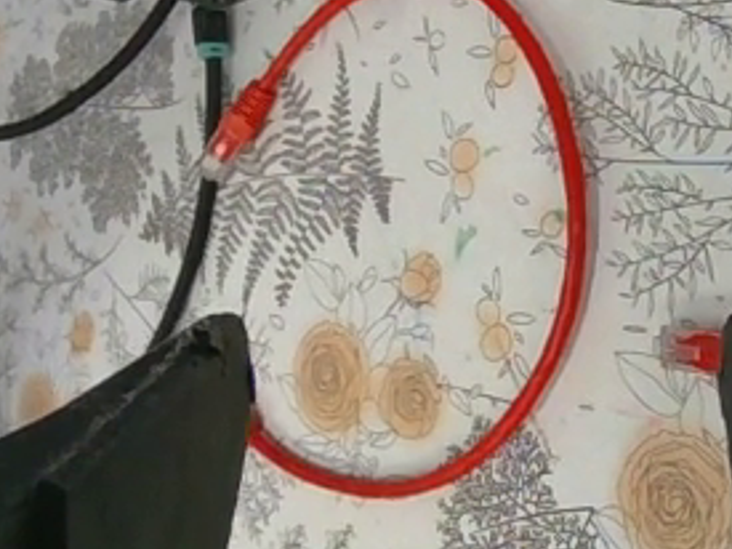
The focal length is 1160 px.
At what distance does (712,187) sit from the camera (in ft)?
0.994

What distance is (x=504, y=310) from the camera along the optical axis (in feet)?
1.172

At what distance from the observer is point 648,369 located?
31.8cm

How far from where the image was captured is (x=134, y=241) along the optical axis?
516mm

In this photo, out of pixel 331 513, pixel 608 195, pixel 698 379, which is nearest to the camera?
pixel 698 379

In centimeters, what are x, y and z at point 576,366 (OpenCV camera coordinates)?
(6.2, 2.7, 33.7)

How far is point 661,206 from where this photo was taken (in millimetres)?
315

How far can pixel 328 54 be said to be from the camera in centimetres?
42.2

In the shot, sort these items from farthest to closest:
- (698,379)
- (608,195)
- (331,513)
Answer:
1. (331,513)
2. (608,195)
3. (698,379)

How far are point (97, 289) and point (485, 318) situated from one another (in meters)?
0.235

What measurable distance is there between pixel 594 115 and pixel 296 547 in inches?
7.78

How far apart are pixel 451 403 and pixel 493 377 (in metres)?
0.020

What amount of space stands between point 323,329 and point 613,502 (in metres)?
0.135

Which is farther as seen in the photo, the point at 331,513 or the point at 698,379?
the point at 331,513

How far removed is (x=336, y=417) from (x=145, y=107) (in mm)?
178

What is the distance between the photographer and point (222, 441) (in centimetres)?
13.6

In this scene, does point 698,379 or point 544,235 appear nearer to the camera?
point 698,379

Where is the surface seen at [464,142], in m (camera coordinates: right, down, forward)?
(0.033, -0.043, 0.371)

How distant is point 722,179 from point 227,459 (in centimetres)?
20.1

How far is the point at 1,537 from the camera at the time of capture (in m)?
0.083

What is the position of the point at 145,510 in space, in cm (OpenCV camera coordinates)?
(-1.9, 2.1, 10.8)

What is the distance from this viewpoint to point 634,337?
0.321m
